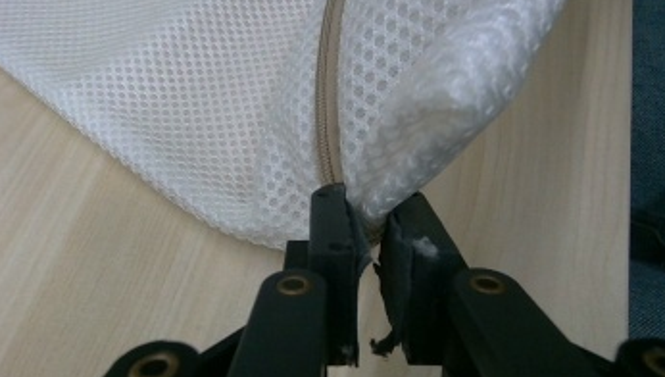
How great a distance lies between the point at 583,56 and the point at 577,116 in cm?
2.7

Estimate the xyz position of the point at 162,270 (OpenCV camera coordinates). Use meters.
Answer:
(-0.061, 0.029, 0.148)

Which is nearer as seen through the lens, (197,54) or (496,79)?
(496,79)

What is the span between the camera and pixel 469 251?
140mm

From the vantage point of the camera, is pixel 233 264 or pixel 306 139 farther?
pixel 233 264

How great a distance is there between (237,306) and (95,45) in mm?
138

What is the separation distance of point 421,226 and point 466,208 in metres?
0.069

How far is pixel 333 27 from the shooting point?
0.109 m

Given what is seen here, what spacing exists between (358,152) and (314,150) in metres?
0.018

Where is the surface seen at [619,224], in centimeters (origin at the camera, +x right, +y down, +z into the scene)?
(9.6, 1.2, 13.9)

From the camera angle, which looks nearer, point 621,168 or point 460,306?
point 460,306

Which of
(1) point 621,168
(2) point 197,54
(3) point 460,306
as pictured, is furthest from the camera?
(2) point 197,54

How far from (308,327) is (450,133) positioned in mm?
43

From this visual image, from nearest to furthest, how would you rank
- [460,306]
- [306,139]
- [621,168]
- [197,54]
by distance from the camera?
[460,306] → [306,139] → [621,168] → [197,54]

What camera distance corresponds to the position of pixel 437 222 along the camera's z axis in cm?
8.5

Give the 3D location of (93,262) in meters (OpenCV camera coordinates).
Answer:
(-0.088, 0.027, 0.152)

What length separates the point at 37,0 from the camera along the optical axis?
0.201 m

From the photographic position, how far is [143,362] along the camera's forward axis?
5.7 centimetres

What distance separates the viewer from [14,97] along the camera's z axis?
0.596 ft

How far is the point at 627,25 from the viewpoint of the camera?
0.163 m

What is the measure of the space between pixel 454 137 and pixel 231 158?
4.13 inches

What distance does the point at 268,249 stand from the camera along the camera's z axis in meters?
0.144

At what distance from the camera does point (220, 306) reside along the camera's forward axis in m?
0.142
